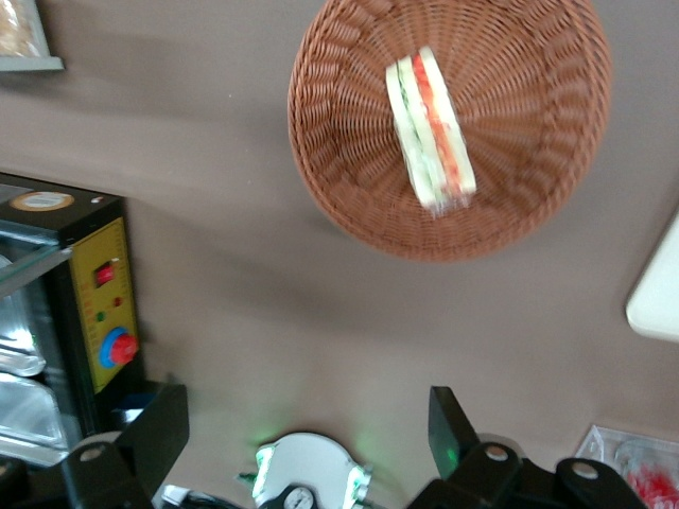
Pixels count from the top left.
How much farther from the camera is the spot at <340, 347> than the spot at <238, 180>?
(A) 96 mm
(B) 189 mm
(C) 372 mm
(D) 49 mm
A
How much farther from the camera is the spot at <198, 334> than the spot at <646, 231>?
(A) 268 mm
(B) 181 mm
B
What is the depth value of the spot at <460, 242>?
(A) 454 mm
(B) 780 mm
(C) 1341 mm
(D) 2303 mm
A
